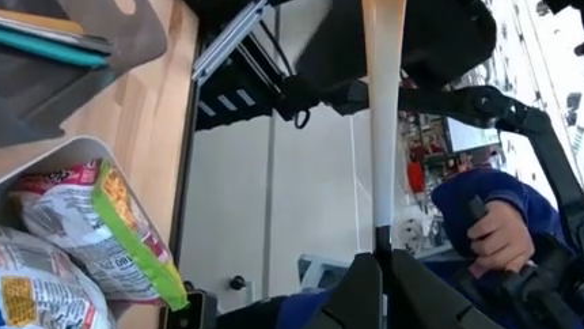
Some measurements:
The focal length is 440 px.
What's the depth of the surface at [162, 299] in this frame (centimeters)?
approx. 30.3 cm
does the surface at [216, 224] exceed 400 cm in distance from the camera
no
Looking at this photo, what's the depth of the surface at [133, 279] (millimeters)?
approx. 297 mm
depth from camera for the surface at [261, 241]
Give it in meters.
approx. 2.346 m
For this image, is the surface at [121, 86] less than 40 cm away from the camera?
no
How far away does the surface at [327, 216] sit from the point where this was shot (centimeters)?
approx. 331.0 cm
